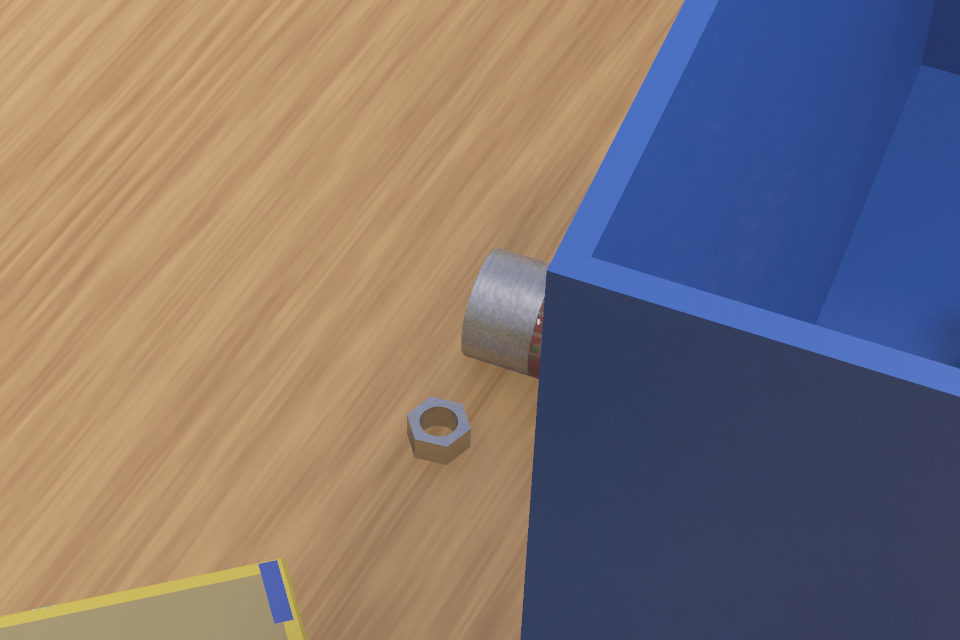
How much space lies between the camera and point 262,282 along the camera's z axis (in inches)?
23.79

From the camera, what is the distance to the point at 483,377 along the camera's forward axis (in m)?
0.59

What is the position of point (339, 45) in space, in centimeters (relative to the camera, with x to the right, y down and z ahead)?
(-3.6, -7.1, 66.0)

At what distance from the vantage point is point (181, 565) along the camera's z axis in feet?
1.80

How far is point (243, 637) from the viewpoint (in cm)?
44.9

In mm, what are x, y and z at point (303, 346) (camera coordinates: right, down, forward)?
(-41, 6, 591)

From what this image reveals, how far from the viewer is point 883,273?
0.61 m

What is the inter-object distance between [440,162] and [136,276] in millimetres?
82

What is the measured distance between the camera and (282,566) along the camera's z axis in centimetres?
46.0

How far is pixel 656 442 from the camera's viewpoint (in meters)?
0.33

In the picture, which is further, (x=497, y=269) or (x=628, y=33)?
(x=628, y=33)

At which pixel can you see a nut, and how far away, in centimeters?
[438,417], 57.5 centimeters

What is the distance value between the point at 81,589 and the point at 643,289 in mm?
265

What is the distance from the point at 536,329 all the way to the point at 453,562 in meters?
0.06

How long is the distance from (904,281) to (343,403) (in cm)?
13.7

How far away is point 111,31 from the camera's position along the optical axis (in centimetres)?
66.1

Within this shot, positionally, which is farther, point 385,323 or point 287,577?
point 385,323
